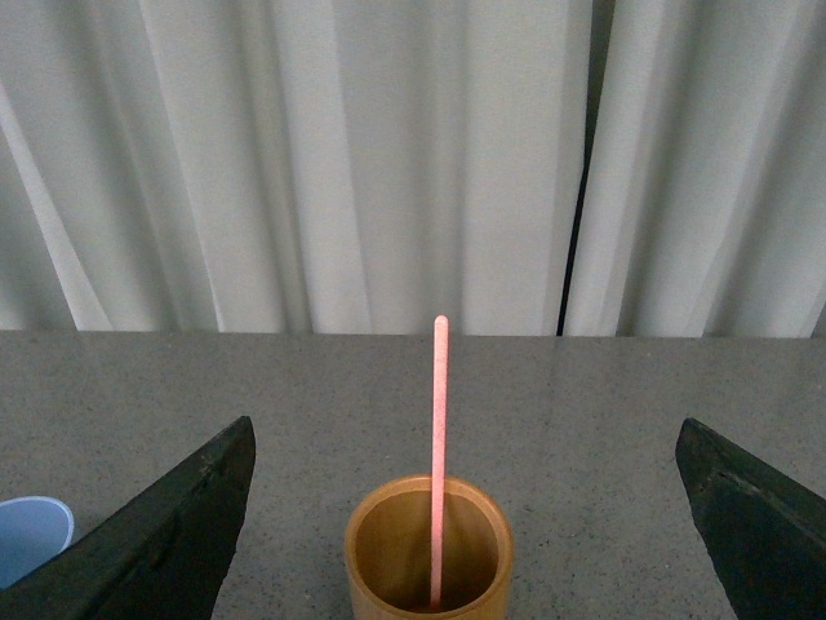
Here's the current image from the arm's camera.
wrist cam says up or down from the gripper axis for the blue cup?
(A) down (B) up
A
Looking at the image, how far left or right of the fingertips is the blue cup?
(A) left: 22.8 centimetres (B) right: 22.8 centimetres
A
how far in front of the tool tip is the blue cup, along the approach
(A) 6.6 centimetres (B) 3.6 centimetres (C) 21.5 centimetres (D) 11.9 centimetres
D
